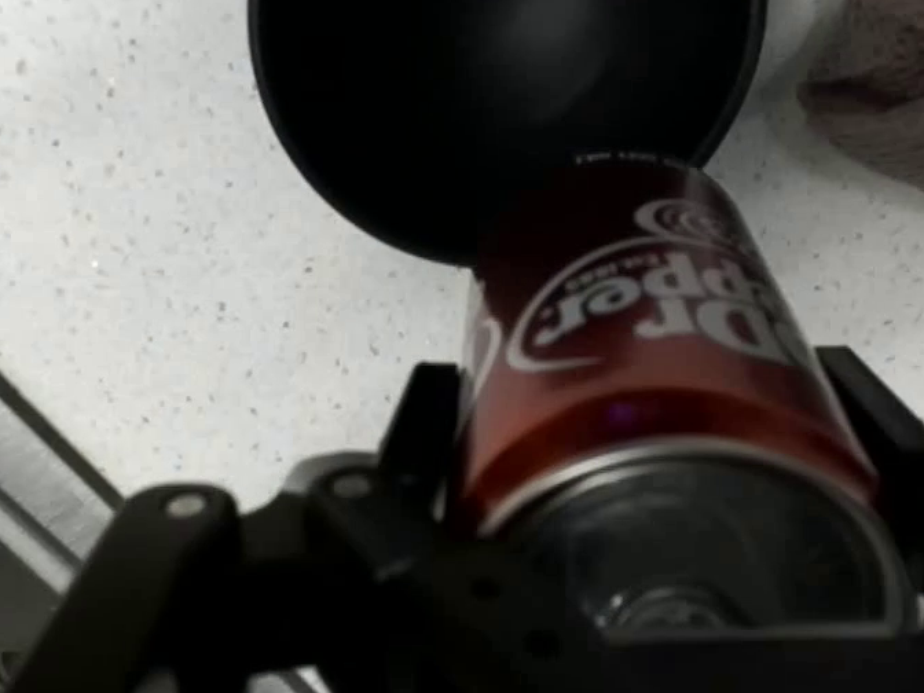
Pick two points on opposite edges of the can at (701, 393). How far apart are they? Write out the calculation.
Real size ≈ 5.0 cm
Opposite edges: (467, 398), (831, 391)
Size in pixels = √((831 − 467)² + (398 − 391)²) = 364 px
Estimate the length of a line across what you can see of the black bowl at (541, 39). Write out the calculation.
Real size ≈ 12.6 cm
Opposite edges: (250, 39), (761, 39)
Size in pixels = 761 − 250 = 511 px
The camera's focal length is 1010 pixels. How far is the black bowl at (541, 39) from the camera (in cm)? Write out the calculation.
Depth = focal length × real size / size in pixels = 1010 × 12.6 / 511 = 24.9 cm
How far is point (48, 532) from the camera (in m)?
0.37
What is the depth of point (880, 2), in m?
0.28
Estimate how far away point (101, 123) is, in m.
0.30
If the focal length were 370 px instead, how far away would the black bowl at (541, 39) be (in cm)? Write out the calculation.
Depth = focal length × real size / size in pixels = 370 × 12.6 / 511 = 9.1 cm
